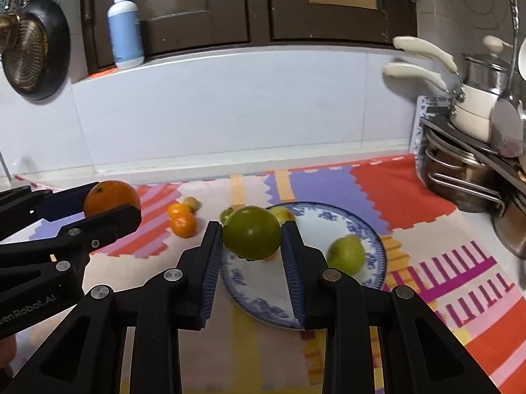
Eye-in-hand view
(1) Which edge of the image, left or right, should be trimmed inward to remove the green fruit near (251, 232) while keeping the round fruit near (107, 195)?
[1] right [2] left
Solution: [1]
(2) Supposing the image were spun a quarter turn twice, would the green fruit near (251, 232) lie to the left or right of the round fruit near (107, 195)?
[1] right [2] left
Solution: [2]
